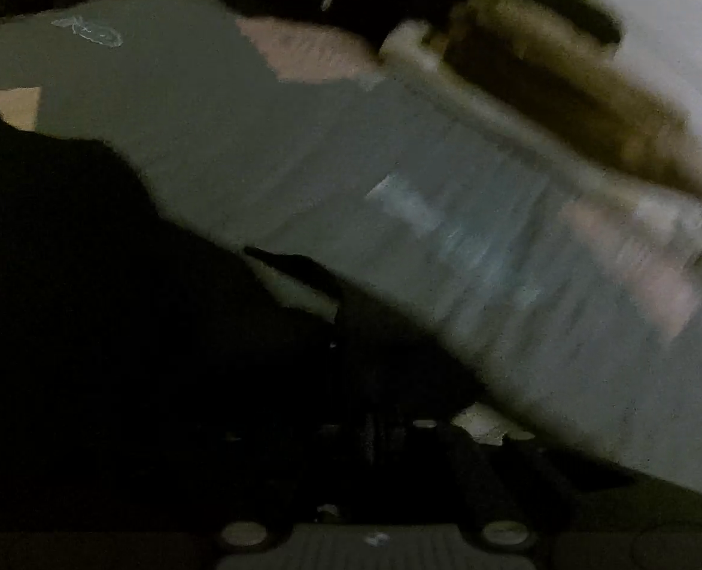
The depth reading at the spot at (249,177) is 12.2 inches.
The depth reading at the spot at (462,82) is 22.5 inches.
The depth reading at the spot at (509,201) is 17.0 inches.
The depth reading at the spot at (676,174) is 20.6 inches.
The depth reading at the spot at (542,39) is 20.0 inches.
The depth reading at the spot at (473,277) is 12.6 inches.
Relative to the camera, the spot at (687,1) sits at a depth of 22.9 inches.
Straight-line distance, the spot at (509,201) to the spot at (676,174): 13.7 inches.
